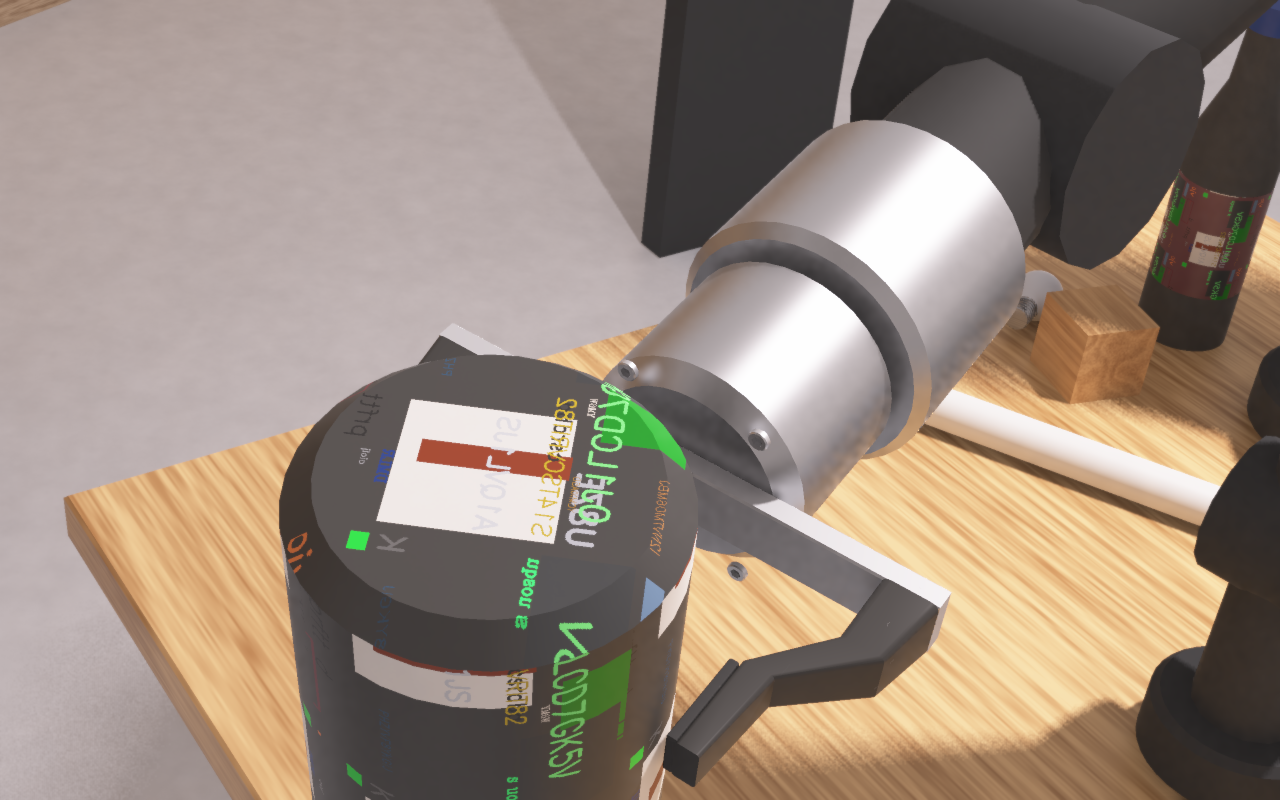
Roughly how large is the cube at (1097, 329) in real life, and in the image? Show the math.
Real size ≈ 7.9 cm
Edges: (1079, 402), (1109, 285)
Apparent size = √((1109 − 1079)² + (402 − 285)²) = 121 px
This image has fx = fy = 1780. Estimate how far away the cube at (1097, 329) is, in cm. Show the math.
Distance from the camera = focal length × real size ÷ apparent size = 1780 × 7.9 ÷ 121 = 116.2 cm
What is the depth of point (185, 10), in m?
3.56
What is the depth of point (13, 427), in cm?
239.8
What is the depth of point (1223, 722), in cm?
82.6
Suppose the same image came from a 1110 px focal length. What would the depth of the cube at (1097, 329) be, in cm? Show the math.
Distance from the camera = focal length × real size ÷ apparent size = 1110 × 7.9 ÷ 121 = 72.5 cm
